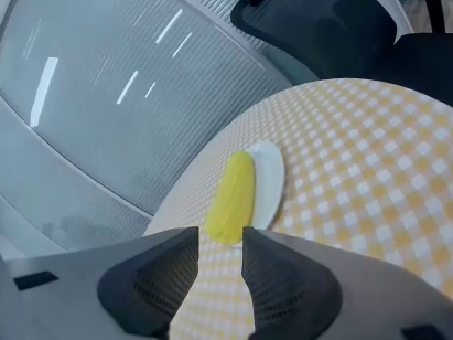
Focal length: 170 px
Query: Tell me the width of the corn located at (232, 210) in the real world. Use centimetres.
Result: about 5.5 cm
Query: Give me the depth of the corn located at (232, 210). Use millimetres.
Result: about 207 mm
